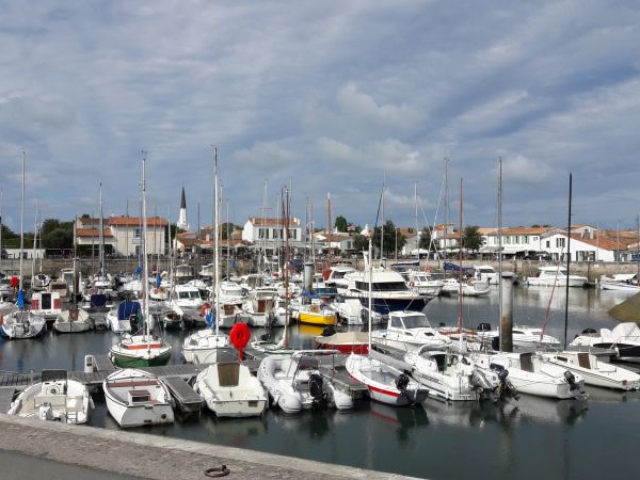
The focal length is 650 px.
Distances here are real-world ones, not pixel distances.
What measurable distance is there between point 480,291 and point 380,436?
169 feet

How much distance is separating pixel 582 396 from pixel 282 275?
1696 inches

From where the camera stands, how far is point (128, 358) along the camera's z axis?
1009 inches

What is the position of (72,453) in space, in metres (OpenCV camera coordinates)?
(-3.41, 2.94, 8.82)

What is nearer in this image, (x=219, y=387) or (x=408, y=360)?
(x=219, y=387)

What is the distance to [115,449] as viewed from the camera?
8.81m

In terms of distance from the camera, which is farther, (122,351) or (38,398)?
(122,351)

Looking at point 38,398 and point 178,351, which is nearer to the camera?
point 38,398

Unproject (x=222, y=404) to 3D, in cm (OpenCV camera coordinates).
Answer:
(-288, 486, 1908)

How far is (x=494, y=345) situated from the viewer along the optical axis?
31.9 m

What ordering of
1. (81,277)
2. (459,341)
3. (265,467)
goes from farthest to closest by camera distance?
1. (81,277)
2. (459,341)
3. (265,467)

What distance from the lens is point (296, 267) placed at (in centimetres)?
7838

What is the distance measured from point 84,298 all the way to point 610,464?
1664 inches

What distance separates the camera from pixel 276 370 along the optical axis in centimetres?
2232

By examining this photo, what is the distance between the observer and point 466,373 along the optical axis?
22.0m

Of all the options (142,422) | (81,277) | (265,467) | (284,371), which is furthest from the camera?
(81,277)

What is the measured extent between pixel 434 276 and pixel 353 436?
57.2 meters

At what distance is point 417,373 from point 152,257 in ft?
181

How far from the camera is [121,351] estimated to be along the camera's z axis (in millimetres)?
25940

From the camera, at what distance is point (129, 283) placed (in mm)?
60911

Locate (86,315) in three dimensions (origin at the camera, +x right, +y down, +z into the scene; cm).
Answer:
(-1431, 462, 3943)

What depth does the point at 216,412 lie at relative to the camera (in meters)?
19.2

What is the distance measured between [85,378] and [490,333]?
19954 millimetres
